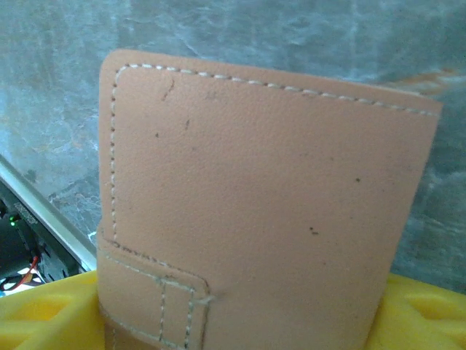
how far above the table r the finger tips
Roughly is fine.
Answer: 28 mm
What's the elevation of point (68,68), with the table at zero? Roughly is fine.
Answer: 0 mm
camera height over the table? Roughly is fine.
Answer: 87 mm
